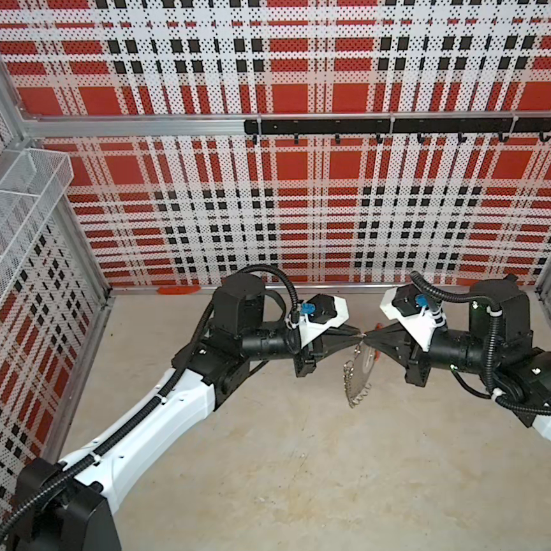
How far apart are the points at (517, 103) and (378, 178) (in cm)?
30.4
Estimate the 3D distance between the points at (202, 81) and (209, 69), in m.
0.03
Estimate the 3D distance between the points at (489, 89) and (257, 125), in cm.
44.8
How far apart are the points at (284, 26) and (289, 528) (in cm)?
88.8
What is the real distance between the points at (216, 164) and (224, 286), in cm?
52.9
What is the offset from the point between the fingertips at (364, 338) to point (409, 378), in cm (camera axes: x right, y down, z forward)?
5.6, 5.6, -5.1
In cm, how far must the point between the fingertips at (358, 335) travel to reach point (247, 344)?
17.5
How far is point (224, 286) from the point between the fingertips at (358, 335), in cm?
22.6
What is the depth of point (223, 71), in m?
0.86
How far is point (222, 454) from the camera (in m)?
0.95
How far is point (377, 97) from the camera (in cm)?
90.2
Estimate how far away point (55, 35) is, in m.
0.82
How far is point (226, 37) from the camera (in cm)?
81.8
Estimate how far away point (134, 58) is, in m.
0.84
